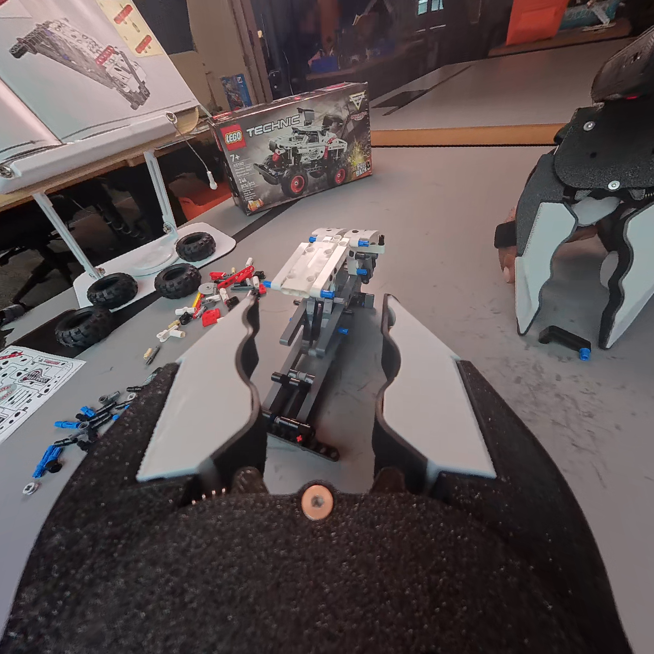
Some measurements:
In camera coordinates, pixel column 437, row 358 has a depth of 93 millimeters.
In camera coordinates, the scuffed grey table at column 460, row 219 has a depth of 384 millimeters.
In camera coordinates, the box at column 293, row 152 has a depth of 470 millimeters.
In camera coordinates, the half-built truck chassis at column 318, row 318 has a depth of 225 millimeters.
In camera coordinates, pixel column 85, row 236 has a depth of 2243 millimeters.
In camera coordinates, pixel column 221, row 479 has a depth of 65 millimeters.
